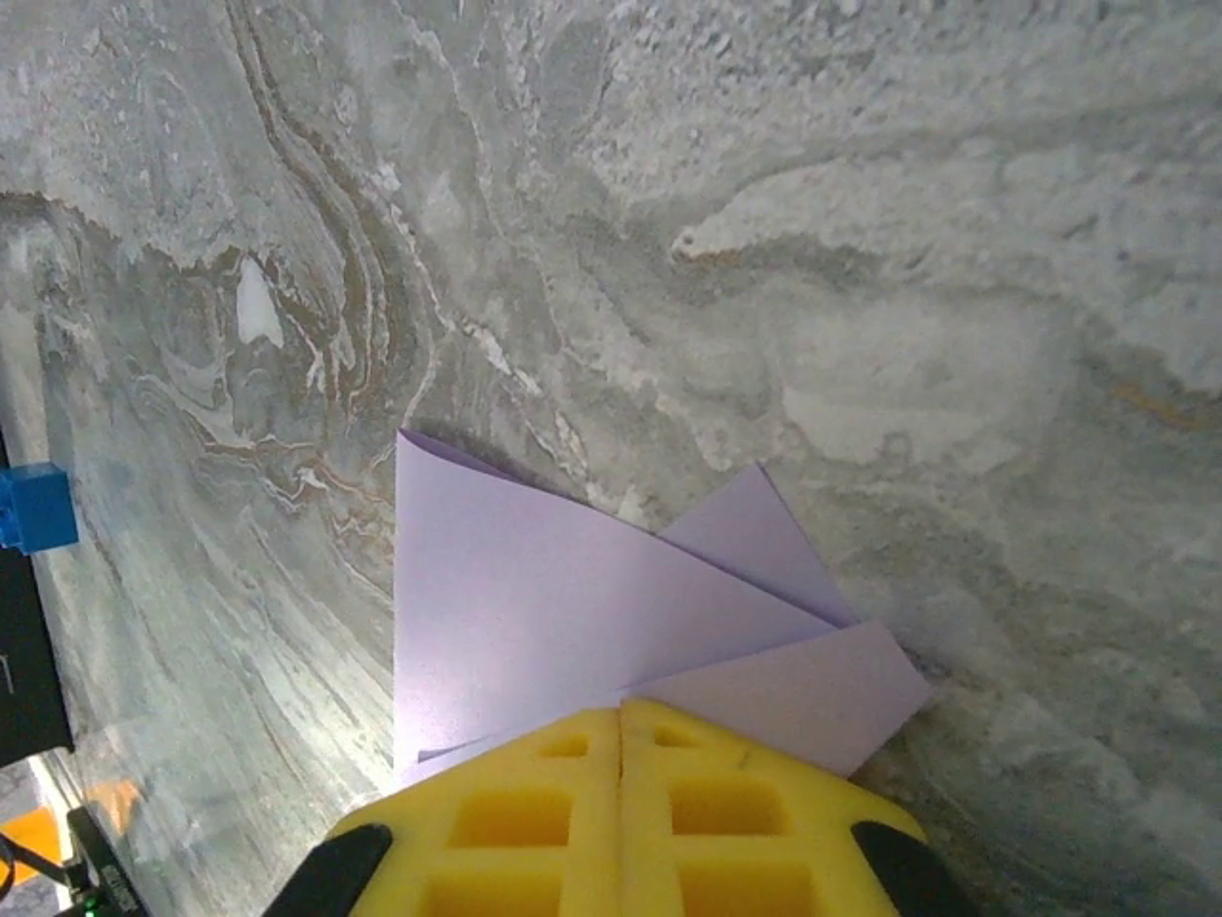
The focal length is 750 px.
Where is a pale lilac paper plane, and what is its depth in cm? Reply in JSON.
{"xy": [537, 606], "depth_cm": 10.4}
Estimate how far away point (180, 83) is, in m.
0.158
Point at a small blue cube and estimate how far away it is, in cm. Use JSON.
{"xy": [35, 495], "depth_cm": 30.8}
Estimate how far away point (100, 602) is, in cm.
31.4
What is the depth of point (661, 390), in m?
0.083
